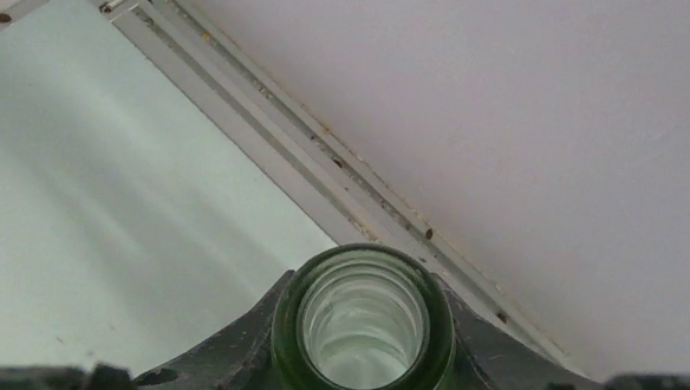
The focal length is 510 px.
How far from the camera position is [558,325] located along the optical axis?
405mm

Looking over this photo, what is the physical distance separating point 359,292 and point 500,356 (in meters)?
0.045

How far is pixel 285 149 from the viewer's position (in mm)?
454

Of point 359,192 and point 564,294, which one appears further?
point 359,192

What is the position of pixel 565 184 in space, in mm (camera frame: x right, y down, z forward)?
(126, -6, 287)

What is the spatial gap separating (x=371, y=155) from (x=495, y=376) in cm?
38.9

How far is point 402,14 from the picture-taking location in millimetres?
298

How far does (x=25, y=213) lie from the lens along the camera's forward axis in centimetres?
39.7

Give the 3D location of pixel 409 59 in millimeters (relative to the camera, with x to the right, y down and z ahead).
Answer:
(40, -84, 321)

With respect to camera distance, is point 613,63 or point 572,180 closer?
point 613,63

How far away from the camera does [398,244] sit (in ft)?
1.465

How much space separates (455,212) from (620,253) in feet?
0.466

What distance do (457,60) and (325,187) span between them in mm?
195

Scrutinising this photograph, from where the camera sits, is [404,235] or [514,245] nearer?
[514,245]

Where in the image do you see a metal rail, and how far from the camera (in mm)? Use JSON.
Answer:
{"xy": [310, 141], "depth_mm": 479}

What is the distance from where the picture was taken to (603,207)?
0.901 ft

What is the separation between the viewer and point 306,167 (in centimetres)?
45.5

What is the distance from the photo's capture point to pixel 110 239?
0.394m
